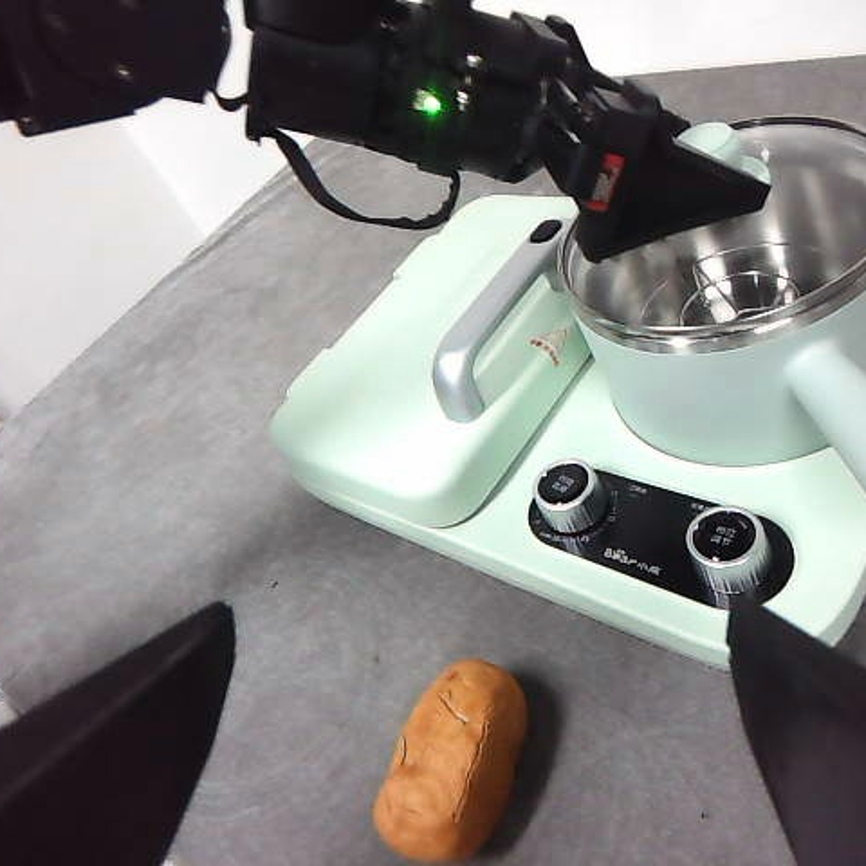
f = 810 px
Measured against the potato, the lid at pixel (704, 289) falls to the right in the image.
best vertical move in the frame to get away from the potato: up
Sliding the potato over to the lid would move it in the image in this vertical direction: up.
